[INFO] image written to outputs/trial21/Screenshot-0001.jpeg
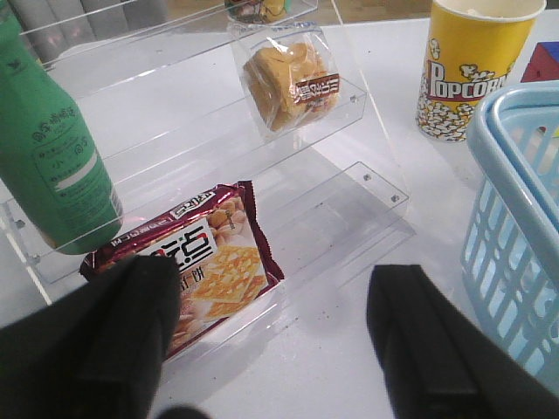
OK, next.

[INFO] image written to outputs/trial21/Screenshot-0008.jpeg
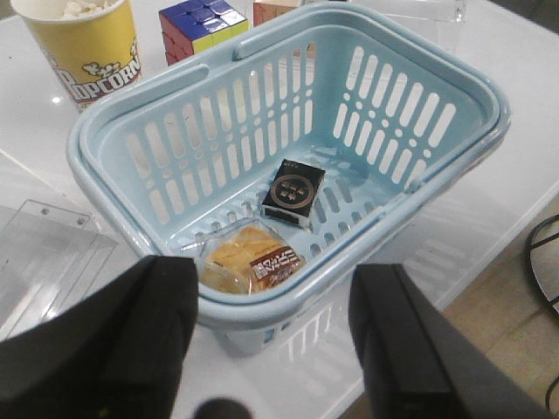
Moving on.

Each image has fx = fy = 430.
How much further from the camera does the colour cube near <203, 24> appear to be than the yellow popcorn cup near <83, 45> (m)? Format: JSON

{"answer_m": 0.120}

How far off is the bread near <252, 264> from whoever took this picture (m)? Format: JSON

{"answer_m": 0.374}

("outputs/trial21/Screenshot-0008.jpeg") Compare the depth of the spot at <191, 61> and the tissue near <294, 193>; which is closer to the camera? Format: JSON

{"answer": "spot at <191, 61>"}

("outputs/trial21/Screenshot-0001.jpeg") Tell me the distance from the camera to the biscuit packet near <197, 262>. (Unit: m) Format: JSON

{"answer_m": 0.352}

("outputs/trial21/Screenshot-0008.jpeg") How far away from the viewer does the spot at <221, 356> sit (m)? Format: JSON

{"answer_m": 0.404}

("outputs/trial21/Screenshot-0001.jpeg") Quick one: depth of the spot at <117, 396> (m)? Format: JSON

{"answer_m": 0.071}

